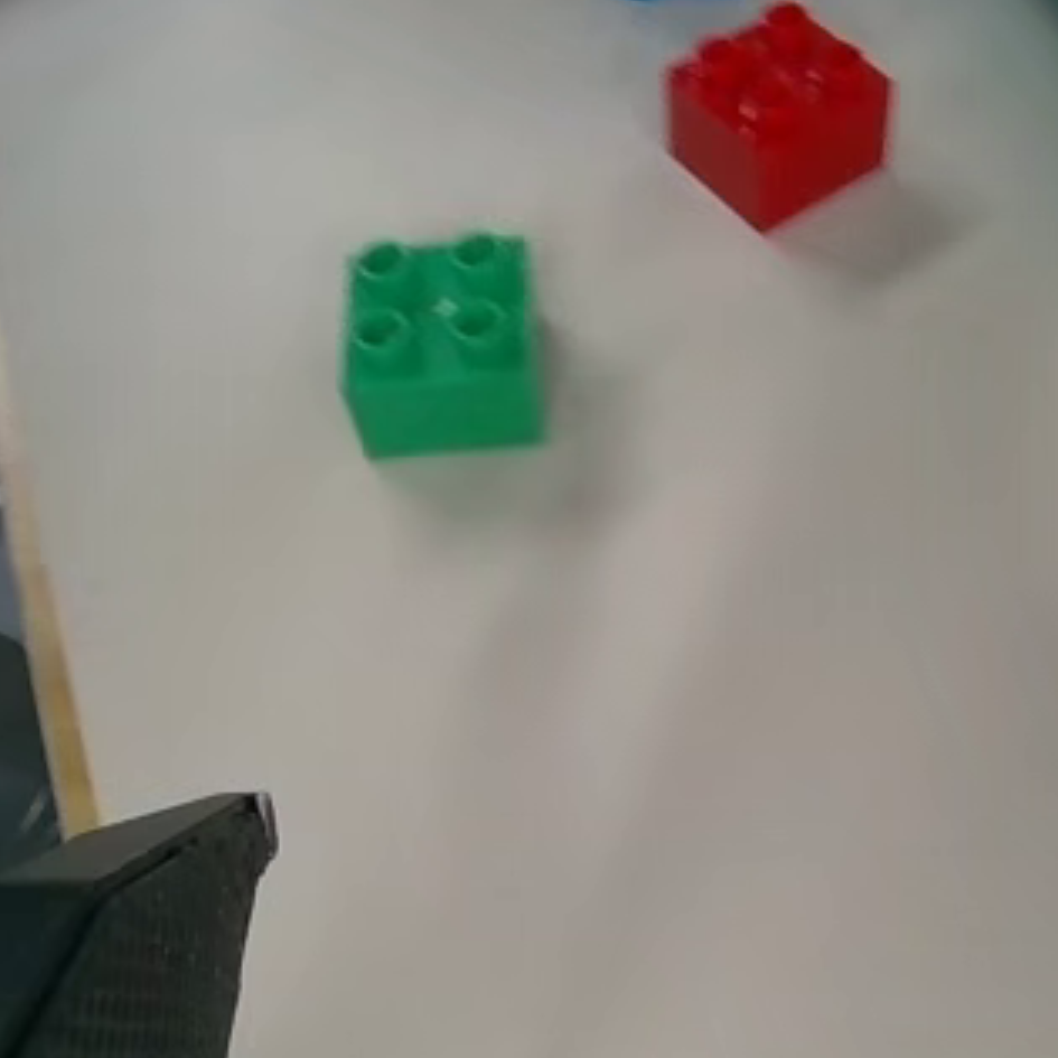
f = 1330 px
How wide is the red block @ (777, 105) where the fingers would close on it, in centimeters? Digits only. 4.1
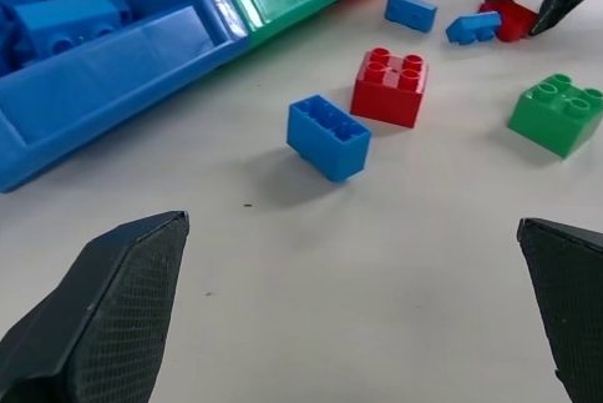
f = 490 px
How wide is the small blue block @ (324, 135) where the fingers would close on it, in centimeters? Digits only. 2.3
